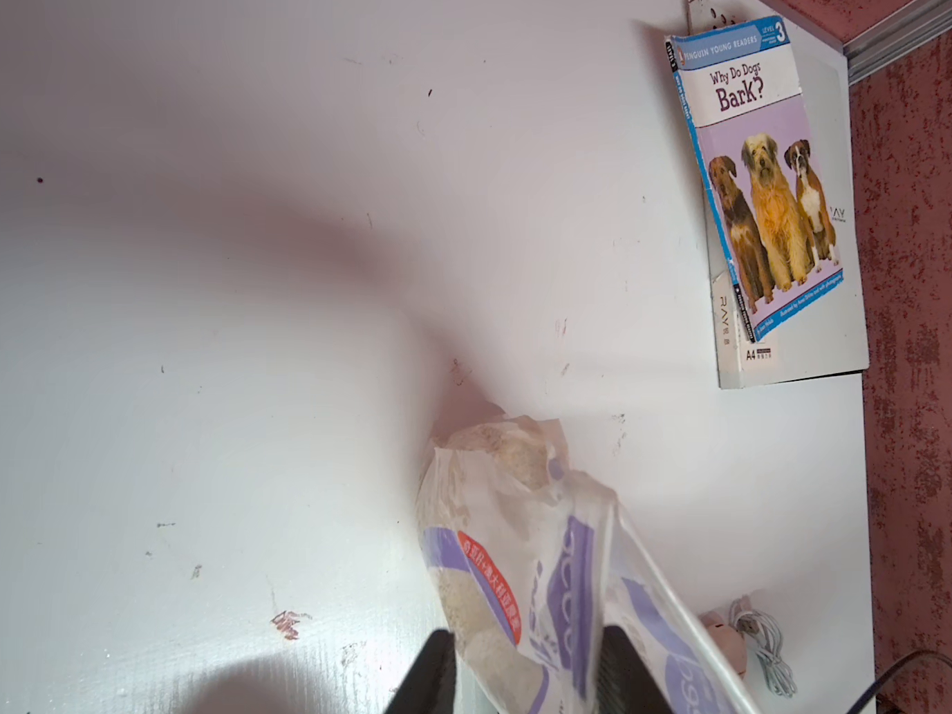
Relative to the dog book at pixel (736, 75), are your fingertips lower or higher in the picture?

lower

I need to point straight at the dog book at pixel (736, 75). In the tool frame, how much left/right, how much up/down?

right by 17.3 cm, up by 12.8 cm

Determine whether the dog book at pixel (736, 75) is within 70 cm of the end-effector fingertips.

yes

